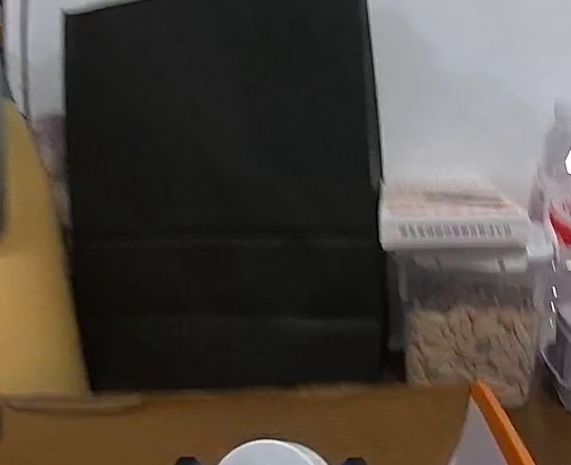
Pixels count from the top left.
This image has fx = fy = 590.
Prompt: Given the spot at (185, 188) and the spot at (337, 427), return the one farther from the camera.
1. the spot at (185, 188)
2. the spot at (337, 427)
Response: 1

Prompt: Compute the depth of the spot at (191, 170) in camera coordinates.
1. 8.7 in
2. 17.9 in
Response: 2

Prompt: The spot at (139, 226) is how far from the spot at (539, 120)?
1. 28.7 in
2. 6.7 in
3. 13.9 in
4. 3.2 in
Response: 3

